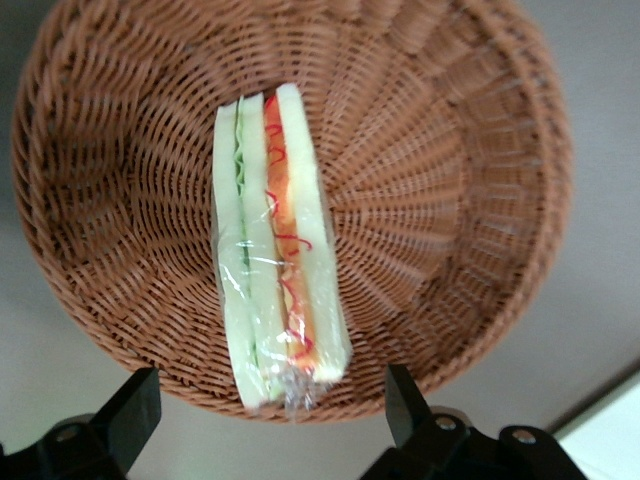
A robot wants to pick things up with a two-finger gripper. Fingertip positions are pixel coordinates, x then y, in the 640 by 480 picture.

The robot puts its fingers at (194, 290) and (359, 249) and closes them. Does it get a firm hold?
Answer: Yes

